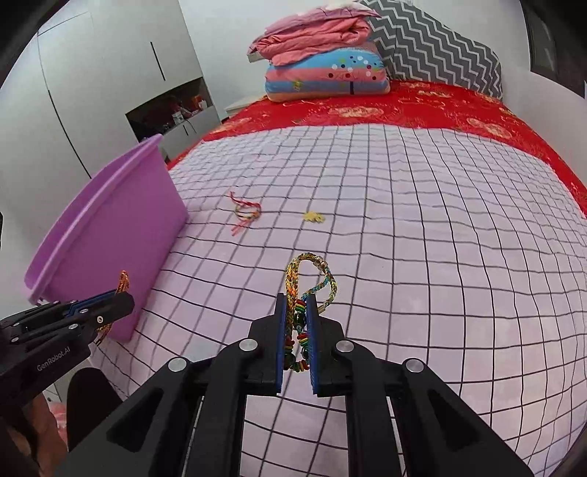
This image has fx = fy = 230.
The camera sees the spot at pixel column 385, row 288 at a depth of 25.1 centimetres.
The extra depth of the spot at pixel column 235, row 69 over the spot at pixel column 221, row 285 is 130.5 centimetres.
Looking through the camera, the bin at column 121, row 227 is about 25.8 centimetres away.
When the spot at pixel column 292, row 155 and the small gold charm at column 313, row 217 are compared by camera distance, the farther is the spot at pixel column 292, row 155.
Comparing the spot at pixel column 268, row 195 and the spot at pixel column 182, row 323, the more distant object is the spot at pixel column 268, row 195.
